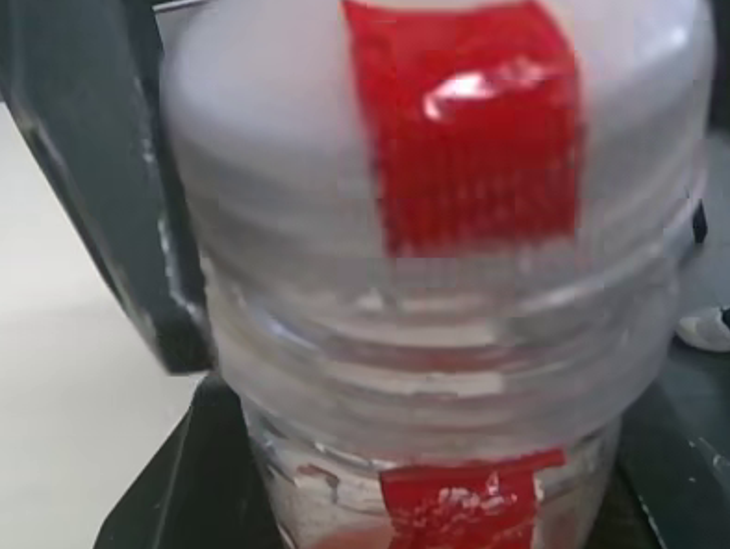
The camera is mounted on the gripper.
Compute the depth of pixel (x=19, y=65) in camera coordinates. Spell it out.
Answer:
fifty-nine millimetres
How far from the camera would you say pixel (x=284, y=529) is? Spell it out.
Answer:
sixty-four millimetres
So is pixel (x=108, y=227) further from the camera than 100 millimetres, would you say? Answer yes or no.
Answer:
no
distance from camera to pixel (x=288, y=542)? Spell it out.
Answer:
sixty-four millimetres
